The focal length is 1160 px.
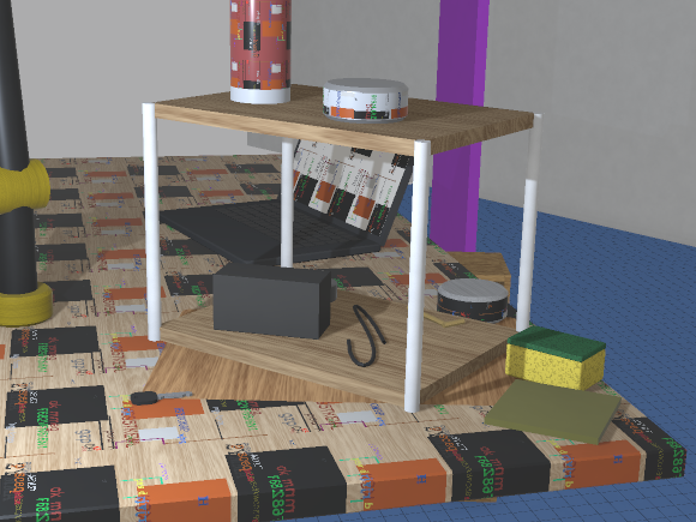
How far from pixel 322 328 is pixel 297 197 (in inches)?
25.10

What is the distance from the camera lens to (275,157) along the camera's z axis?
2343 millimetres

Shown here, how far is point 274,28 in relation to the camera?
1.224 metres

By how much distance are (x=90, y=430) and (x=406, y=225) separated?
0.862m

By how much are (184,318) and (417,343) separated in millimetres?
338

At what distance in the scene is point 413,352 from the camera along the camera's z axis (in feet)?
3.590

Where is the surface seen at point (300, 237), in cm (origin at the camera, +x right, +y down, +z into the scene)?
(-6.9, -3.5, 169.1)

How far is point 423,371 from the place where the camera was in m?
1.175

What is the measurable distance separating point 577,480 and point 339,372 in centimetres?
27.0

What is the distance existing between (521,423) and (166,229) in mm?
839

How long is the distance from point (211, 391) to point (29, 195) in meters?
0.331

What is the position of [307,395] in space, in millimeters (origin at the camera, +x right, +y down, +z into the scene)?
(-40, 132, 1148)

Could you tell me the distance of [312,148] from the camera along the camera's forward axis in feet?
6.183

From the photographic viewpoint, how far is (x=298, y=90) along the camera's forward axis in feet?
4.442

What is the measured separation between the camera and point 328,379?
1169mm

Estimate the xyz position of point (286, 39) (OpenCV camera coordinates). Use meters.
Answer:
(-0.065, -0.235, 1.239)

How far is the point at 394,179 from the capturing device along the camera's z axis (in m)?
1.682

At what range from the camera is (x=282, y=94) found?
4.103ft
